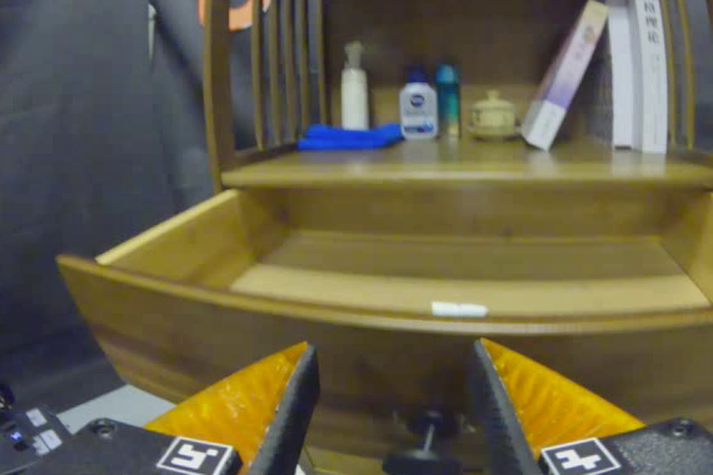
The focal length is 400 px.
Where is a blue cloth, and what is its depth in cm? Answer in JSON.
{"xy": [323, 138], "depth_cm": 58.4}
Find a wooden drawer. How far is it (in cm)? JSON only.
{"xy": [646, 288], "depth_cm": 32.9}
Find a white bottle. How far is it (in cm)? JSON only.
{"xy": [357, 94], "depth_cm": 65.2}
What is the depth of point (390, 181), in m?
0.37
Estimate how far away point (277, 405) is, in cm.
9.5
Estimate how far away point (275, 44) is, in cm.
50.2
